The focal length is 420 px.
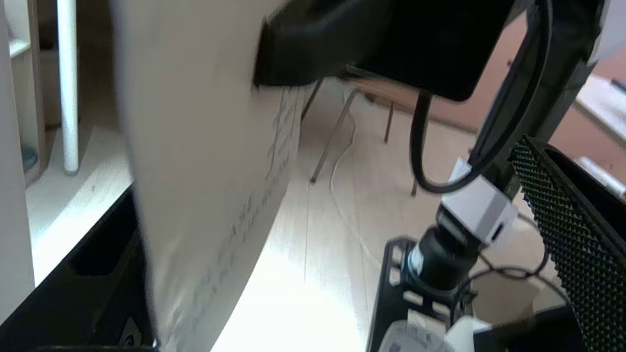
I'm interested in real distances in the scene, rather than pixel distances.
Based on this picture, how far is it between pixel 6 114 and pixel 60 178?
1.08 m

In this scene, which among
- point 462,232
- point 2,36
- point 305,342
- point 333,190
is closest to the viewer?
point 2,36

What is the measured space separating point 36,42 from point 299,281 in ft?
3.22

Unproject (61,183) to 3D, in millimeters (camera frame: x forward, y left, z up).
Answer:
(1278, 769, -22)

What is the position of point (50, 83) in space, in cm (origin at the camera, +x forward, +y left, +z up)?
(133.3, 84.0, 29.7)

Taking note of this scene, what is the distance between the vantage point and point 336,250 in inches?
58.17

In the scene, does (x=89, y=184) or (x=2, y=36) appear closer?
(x=2, y=36)

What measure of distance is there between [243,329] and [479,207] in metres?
0.80

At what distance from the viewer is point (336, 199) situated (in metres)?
1.70

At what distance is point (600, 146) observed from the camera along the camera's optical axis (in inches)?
106.46

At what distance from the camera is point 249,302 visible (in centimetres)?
118.8

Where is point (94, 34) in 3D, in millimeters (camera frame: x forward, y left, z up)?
(2032, 1072, 695)

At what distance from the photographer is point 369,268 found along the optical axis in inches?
58.07

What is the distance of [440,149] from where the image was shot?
7.752 feet

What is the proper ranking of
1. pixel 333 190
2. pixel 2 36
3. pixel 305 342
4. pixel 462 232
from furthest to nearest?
pixel 333 190 > pixel 305 342 > pixel 462 232 > pixel 2 36

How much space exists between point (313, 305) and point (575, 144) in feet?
7.86

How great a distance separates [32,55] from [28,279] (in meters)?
0.82

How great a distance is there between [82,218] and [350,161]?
1146mm

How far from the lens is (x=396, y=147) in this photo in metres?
2.26

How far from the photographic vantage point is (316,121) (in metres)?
2.12

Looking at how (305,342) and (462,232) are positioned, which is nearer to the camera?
(462,232)

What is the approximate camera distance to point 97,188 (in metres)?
1.31
